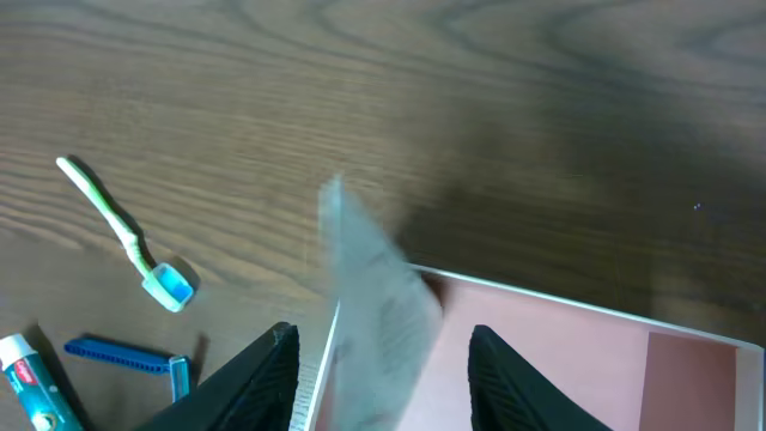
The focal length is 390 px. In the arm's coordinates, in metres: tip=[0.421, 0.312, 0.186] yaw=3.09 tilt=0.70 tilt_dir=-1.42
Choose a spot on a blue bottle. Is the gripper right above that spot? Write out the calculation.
Blue bottle: at (41, 399)
Spot straight below the gripper: (424, 328)
Gap right in the image ≈ -0.287 m
Gap up in the image ≈ -0.054 m
Image right, in the arm's axes = (cos(yaw), sin(yaw)) = (cos(3.09), sin(3.09)) = (-0.999, 0.052)
Image up, in the arm's axes = (-sin(yaw), cos(yaw)) = (-0.052, -0.999)
Move = gap right × image right + gap up × image up = -0.287 × (-0.999, 0.052) + (-0.054) × (-0.052, -0.999) = (0.290, 0.039) m
Target = tip + move = (0.421, 0.312) + (0.290, 0.039) = (0.711, 0.351) m
Distance to move = √(0.290² + 0.039²) = 0.293 m
Lined up (within 0.02 m)? 0.293 ≥ 0.02, so no
